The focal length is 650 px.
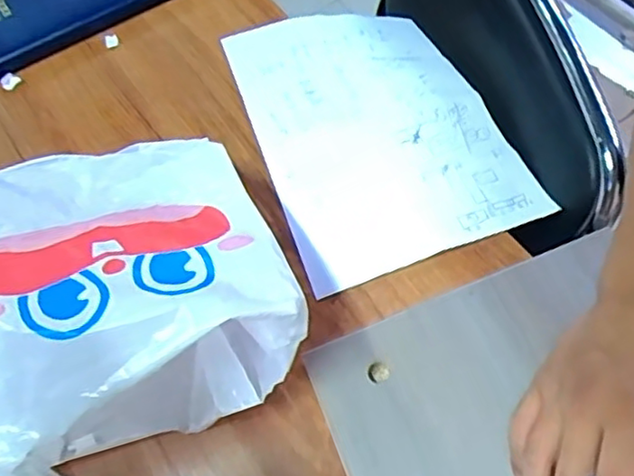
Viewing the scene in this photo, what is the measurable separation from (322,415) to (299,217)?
0.515 ft

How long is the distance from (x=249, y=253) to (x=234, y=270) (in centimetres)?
1.7

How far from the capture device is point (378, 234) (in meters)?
0.510

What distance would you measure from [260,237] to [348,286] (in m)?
0.110

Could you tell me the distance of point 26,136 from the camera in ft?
1.974

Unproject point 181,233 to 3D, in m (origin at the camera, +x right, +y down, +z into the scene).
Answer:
(-0.085, -0.003, 0.417)

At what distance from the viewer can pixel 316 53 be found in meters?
0.612

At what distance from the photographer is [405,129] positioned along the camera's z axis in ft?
1.855

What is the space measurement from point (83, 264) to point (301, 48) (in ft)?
1.055

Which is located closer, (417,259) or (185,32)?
(417,259)

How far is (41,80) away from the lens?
2.073ft

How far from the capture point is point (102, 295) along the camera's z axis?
0.373 m

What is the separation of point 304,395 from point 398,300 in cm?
10.0

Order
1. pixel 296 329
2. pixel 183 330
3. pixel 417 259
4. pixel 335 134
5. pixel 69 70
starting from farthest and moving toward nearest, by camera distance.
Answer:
1. pixel 69 70
2. pixel 335 134
3. pixel 417 259
4. pixel 296 329
5. pixel 183 330

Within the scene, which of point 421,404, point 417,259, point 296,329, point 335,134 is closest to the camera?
point 296,329

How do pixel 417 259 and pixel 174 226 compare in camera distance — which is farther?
pixel 417 259

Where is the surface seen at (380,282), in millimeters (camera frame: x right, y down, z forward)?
(49, 34, 499)

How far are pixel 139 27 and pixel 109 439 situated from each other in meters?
0.392

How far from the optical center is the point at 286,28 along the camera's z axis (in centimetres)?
62.3

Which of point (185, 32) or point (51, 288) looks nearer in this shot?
point (51, 288)

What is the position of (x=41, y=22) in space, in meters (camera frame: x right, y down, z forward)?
(-0.260, -0.205, 0.628)

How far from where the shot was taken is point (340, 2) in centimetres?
167.8

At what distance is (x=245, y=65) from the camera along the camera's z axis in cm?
61.3
